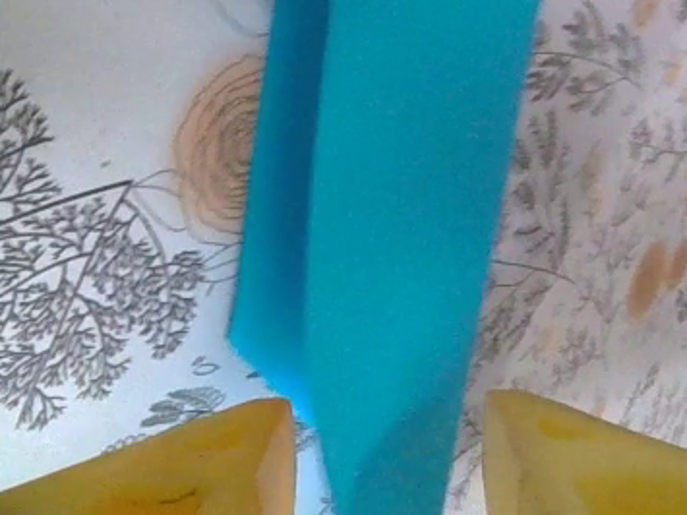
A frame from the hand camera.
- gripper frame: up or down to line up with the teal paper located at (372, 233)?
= down
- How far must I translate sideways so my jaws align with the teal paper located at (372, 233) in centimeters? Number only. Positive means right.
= -0.3
